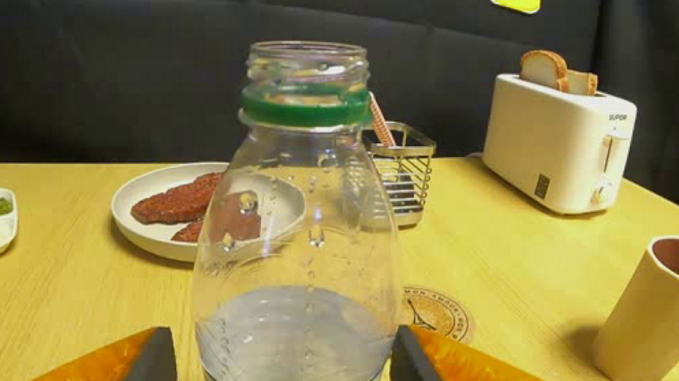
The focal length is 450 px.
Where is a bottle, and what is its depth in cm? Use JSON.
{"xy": [297, 243], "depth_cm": 9.8}
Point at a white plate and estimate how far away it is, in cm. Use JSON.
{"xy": [150, 236], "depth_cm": 34.9}
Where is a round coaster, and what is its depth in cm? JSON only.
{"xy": [436, 312], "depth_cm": 28.9}
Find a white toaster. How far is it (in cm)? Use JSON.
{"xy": [558, 145], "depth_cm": 45.8}
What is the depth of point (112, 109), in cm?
58.2
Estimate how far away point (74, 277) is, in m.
0.307
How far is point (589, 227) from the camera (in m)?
0.434
